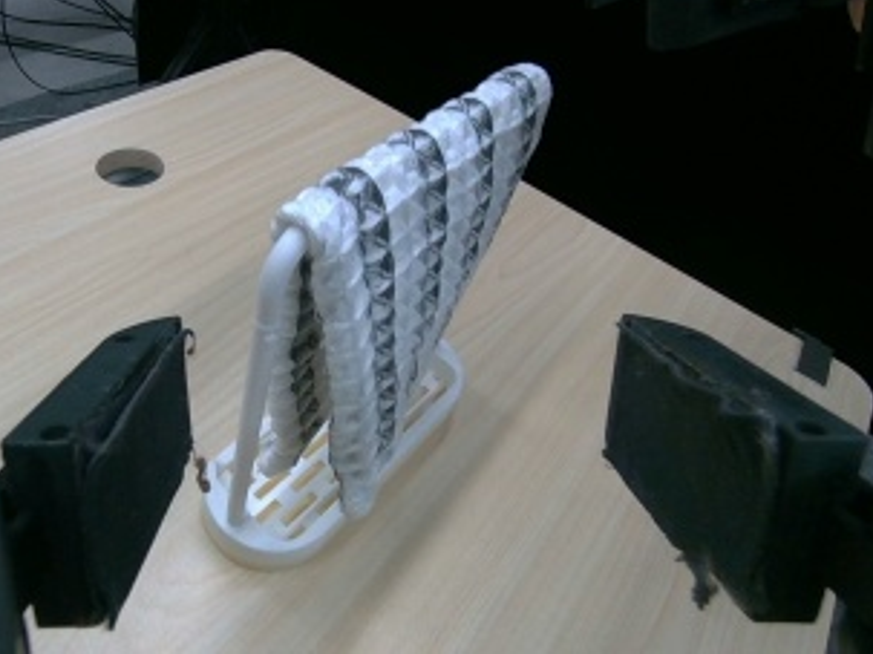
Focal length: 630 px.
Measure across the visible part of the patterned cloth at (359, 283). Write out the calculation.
True size: about 15.3 cm
Opposite edges: (272, 475), (438, 110)
Size in the image = sqrt((438 - 272)^2 + (475 - 110)^2) = 401 px
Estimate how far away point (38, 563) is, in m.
0.064
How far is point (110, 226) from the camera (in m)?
0.423
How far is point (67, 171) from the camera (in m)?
0.454
